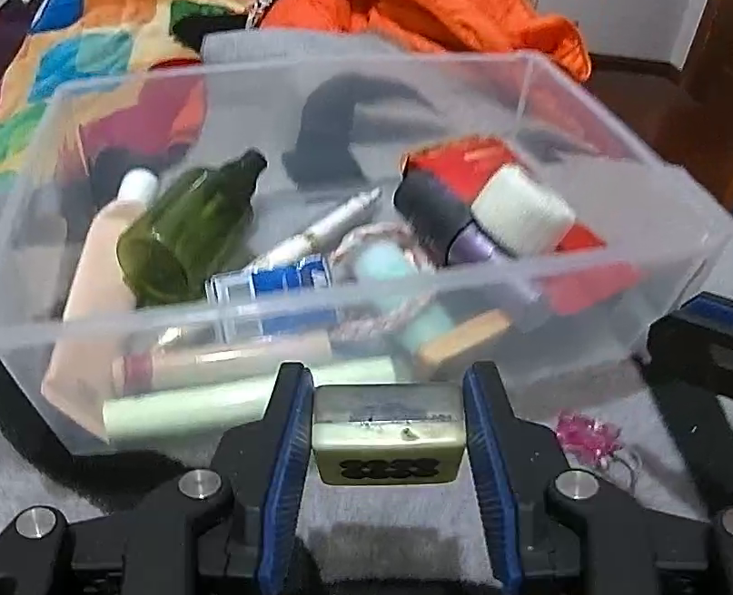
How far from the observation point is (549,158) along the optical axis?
289 millimetres

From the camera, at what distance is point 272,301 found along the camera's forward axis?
14.6cm

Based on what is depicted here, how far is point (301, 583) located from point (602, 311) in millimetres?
142

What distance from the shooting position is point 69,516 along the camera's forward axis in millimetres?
162

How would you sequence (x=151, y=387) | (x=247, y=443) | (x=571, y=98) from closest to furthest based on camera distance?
(x=247, y=443) < (x=151, y=387) < (x=571, y=98)

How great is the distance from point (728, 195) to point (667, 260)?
4.985 ft

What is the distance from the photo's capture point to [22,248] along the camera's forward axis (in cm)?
16.6

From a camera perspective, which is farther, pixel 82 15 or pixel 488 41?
pixel 82 15

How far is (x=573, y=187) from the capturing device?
0.272 metres

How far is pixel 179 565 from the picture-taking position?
66 mm

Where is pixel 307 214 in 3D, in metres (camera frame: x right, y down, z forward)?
(-0.031, -0.043, 0.288)

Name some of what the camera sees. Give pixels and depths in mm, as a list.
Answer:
- bin [619,161]: 232 mm

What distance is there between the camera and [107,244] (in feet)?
0.759

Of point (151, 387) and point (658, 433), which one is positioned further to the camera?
point (658, 433)

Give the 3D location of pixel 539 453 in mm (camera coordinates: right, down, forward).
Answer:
(30, 28, 91)

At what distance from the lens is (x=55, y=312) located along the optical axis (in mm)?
197

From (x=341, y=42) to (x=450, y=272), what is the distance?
351 mm

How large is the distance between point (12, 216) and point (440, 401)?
0.491 ft
